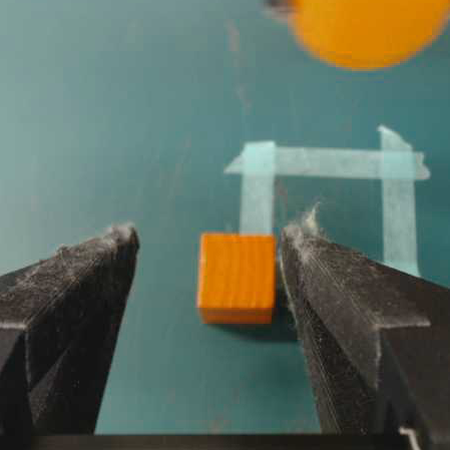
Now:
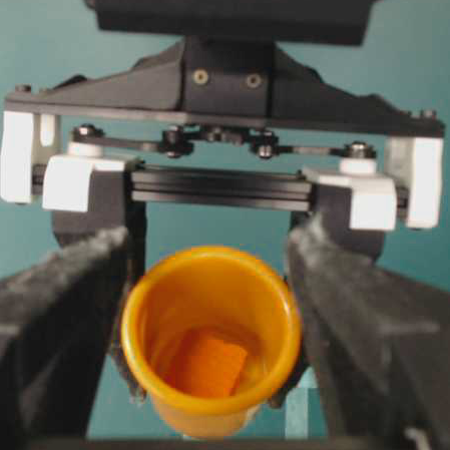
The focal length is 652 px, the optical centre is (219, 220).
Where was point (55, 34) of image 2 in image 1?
out of view
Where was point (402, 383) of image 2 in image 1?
on the gripper
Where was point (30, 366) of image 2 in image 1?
on the gripper
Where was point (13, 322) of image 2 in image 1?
on the gripper
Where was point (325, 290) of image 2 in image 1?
on the gripper
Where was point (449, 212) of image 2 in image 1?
out of view
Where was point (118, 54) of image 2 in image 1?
out of view
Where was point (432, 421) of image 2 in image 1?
on the gripper
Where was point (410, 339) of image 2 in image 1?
on the gripper
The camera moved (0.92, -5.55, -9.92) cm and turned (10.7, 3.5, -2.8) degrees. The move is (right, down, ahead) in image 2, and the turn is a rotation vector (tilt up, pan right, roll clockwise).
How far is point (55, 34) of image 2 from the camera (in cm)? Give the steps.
Match in image 1: out of view, so can't triangulate
Depth ≈ 48.0 cm
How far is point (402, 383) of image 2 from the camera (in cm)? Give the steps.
Match in image 1: it moves with the camera, so can't triangulate
Depth ≈ 8.0 cm
